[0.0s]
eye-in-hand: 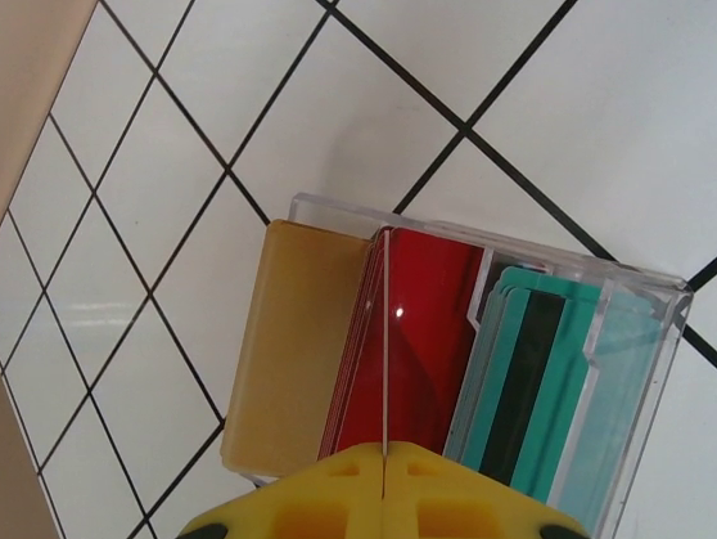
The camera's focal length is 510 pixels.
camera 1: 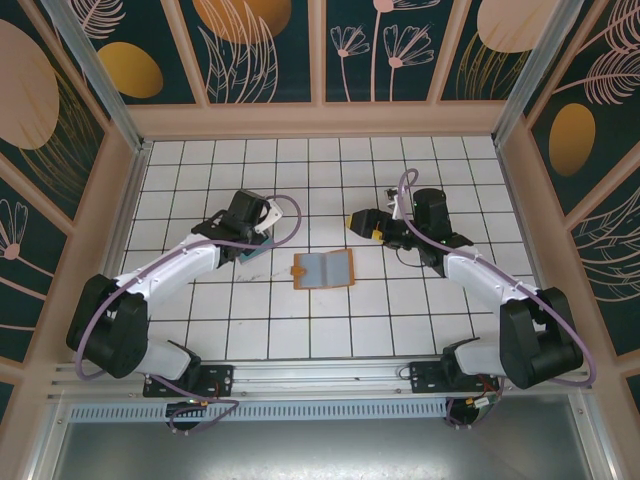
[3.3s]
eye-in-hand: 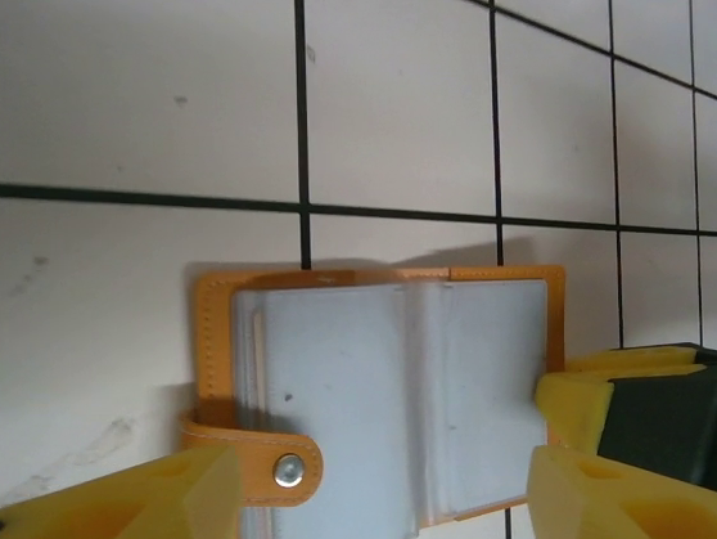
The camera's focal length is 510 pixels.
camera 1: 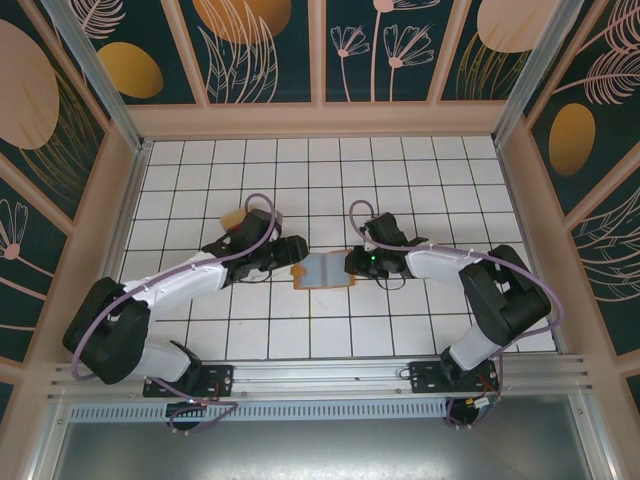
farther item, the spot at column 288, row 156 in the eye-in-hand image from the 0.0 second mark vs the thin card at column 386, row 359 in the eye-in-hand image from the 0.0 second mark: the spot at column 288, row 156 in the eye-in-hand image from the 0.0 second mark
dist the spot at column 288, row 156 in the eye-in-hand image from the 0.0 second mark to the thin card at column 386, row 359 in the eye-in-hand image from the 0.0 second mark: 148 millimeters
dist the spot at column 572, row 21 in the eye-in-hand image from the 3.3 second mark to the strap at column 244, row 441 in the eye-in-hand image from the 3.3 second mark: 266 millimeters
